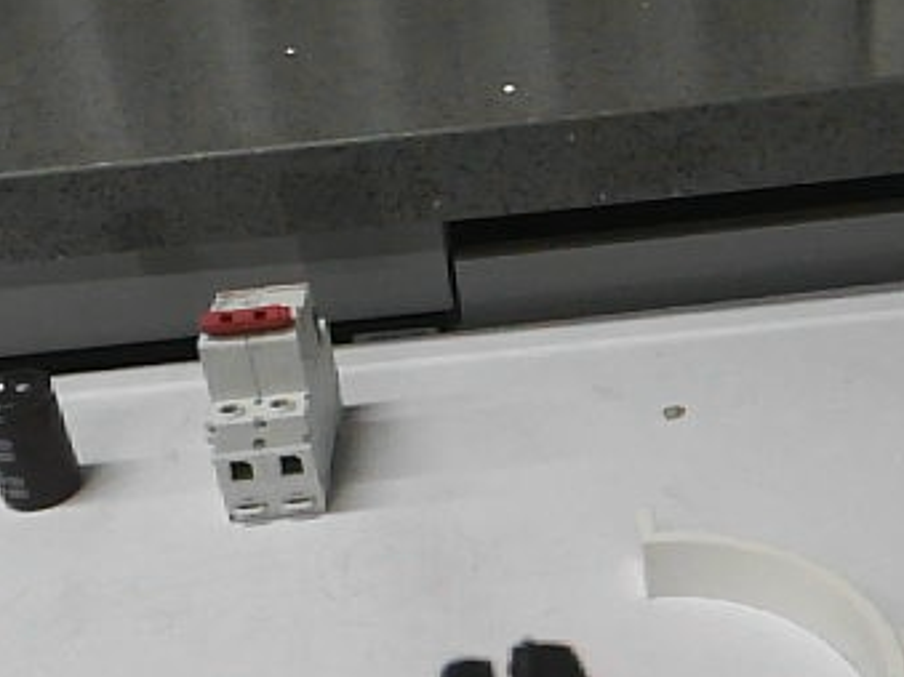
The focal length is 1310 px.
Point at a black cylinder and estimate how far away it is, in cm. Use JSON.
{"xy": [12, 406], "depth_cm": 47.6}
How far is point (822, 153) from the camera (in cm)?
52.9
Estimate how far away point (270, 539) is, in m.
0.46
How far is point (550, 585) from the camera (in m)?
0.42
